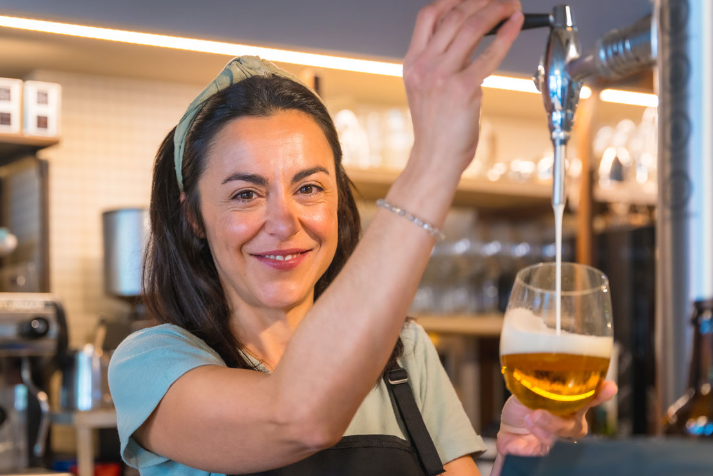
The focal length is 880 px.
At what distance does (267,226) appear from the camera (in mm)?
1215

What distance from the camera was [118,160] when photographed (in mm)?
3968

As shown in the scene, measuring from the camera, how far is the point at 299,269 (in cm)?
125

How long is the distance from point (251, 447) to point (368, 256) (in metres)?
0.23

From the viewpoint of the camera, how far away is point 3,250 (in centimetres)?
336

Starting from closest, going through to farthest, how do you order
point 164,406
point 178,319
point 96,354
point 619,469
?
1. point 619,469
2. point 164,406
3. point 178,319
4. point 96,354

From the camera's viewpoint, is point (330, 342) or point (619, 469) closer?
point (619, 469)

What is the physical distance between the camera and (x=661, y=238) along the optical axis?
0.76 meters

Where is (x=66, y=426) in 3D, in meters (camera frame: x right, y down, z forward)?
(-1.24, 0.80, 3.77)

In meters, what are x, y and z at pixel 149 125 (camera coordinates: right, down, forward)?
(-0.94, -0.51, 4.03)

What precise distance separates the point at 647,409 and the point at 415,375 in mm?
2386

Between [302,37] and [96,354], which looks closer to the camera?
[302,37]

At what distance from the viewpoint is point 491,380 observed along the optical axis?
4399mm

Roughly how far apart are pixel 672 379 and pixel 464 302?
3.13 meters

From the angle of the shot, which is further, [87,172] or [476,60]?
[87,172]

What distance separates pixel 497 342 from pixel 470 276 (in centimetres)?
64

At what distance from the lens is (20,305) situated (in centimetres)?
295

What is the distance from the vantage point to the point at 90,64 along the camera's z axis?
3.69 m

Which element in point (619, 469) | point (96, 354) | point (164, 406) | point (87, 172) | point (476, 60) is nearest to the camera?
point (619, 469)

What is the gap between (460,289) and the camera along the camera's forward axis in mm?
3885

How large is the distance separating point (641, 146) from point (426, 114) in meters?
3.52

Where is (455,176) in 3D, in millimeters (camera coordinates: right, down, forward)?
(81, -50, 724)

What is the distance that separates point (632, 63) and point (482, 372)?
366 cm
